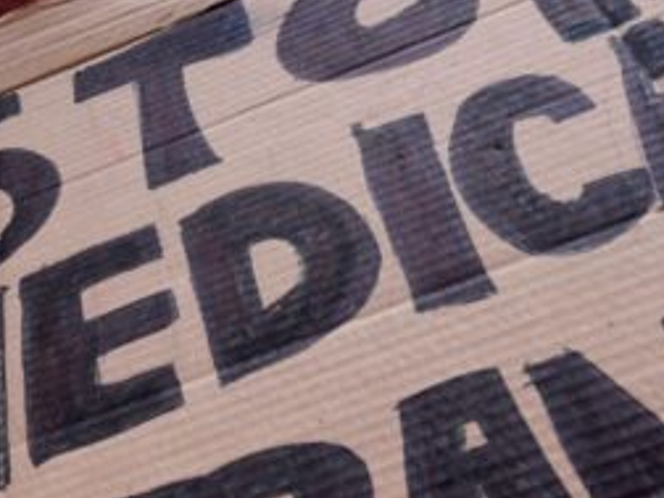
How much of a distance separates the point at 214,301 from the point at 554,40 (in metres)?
0.38

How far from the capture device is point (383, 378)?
68 centimetres

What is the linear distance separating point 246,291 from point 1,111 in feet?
1.31

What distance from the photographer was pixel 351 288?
29.0 inches

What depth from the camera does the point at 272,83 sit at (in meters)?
0.89

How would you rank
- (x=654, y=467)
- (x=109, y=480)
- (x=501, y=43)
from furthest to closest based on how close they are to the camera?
(x=501, y=43) > (x=109, y=480) > (x=654, y=467)

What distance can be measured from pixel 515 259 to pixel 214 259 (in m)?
0.26

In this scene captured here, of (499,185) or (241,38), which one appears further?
(241,38)

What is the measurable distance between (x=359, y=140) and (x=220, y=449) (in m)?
0.31

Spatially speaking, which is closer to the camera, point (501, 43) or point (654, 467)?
point (654, 467)

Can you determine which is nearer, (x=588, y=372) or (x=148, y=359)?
(x=588, y=372)

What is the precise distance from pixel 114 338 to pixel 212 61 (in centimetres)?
32

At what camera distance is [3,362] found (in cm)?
80

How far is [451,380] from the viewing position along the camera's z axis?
0.67 metres

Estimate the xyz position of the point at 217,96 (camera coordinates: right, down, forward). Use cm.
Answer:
(-12, -15, 90)

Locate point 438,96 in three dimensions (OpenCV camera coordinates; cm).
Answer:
(10, -14, 82)

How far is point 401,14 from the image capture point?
2.90ft

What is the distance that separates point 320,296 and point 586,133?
0.85ft

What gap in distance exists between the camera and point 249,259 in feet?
2.58

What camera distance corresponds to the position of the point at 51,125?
94 centimetres

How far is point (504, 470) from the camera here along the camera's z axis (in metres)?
0.62

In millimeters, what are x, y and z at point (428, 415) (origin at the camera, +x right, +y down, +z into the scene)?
(70, 122, 654)

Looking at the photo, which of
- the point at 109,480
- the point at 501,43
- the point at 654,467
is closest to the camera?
the point at 654,467
